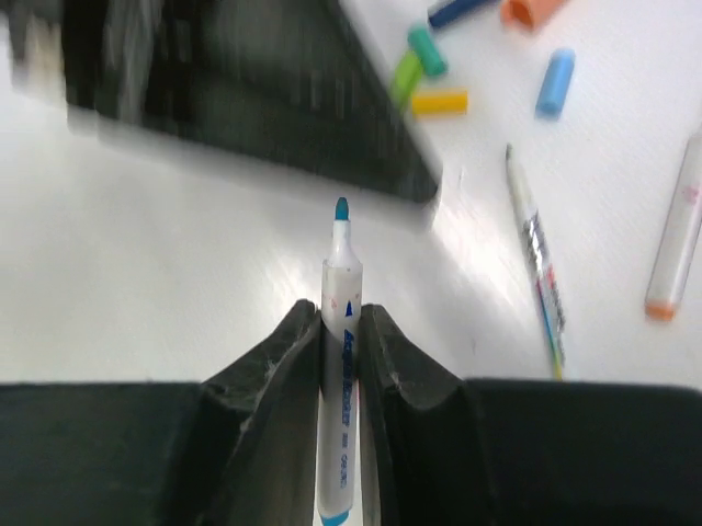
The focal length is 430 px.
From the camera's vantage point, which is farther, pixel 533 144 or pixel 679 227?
pixel 533 144

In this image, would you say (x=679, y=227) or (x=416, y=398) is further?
(x=679, y=227)

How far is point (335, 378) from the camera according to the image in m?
0.135

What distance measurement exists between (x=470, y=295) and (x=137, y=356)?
0.209 meters

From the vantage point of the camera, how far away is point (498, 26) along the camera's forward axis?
0.235m

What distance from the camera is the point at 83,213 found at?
11.68 inches

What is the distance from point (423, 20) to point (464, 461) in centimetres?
26.3

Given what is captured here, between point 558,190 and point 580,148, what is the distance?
0.079 feet

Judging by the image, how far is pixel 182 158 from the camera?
280 mm

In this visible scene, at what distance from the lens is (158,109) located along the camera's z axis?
100 mm

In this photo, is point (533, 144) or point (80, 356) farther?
point (80, 356)

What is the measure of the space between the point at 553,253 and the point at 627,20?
12.6 cm

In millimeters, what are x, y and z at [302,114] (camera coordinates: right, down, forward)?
(-12, -37, 109)

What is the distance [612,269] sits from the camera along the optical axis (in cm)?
20.9

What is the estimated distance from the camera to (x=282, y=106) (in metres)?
0.108

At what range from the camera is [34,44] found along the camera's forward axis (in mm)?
84

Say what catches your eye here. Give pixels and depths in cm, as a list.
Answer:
- white pen (338,279): 13.1 cm

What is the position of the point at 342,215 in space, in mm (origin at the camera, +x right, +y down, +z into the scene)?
(-2, -14, 133)
